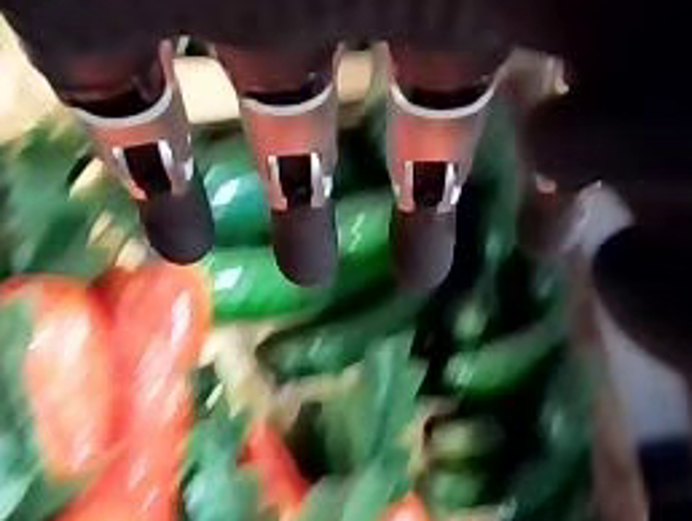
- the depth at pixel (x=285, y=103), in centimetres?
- About 12.9 cm
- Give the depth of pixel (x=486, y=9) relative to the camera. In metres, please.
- About 0.063 m
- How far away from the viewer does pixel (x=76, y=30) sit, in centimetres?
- About 8.4 cm
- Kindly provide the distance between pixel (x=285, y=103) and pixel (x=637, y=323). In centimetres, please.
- About 8.0 cm
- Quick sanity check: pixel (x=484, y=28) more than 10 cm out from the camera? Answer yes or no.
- No
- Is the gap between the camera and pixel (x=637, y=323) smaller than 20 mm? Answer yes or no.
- No
